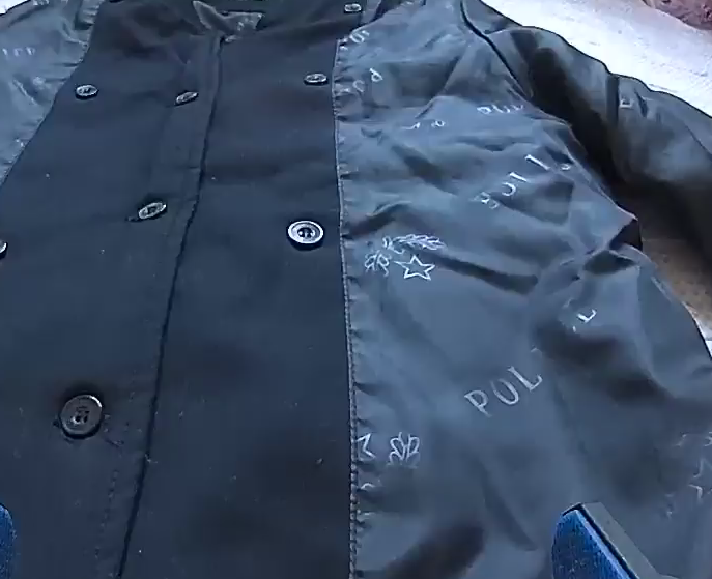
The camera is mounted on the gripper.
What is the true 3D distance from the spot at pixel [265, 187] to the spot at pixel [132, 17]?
26.7 centimeters
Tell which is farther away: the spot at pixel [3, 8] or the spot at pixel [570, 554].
the spot at pixel [3, 8]
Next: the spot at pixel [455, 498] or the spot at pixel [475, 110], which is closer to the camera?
the spot at pixel [455, 498]
